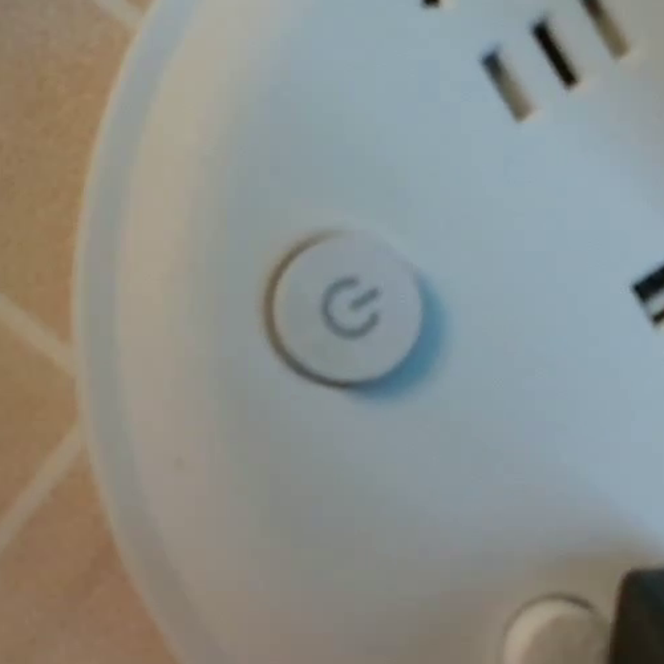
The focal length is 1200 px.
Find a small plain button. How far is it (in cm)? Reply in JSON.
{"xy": [554, 659], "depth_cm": 11.6}
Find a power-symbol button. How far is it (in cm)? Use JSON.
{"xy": [347, 310], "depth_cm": 11.4}
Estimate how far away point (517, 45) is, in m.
0.117
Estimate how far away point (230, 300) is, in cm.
11.4
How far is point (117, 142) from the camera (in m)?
0.115
